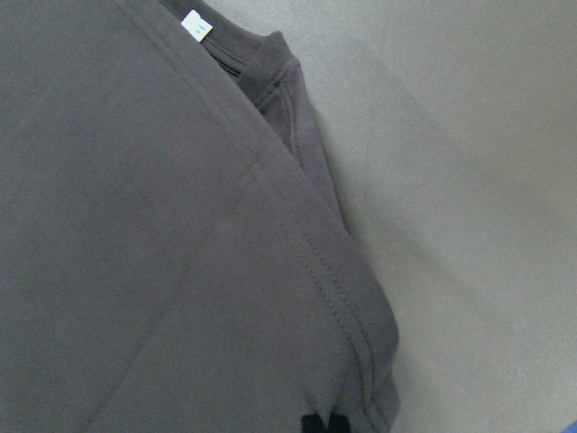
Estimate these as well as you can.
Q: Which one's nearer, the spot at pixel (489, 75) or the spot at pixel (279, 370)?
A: the spot at pixel (279, 370)
